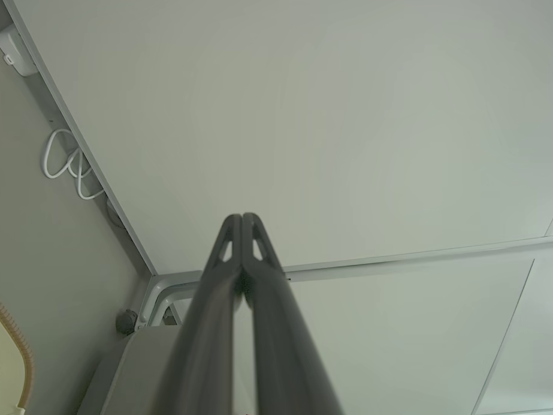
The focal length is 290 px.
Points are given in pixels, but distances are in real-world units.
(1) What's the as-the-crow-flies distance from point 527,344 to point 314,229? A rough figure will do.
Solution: They're about 95 centimetres apart.
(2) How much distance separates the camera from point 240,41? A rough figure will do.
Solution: The depth is 55 centimetres.
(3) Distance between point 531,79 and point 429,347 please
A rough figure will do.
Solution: roughly 91 centimetres
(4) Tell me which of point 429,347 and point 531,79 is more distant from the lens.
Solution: It would be point 429,347.
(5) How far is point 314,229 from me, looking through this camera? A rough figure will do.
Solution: It's roughly 82 centimetres from the lens.
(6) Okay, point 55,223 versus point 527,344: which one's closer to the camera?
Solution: Point 55,223 is closer.
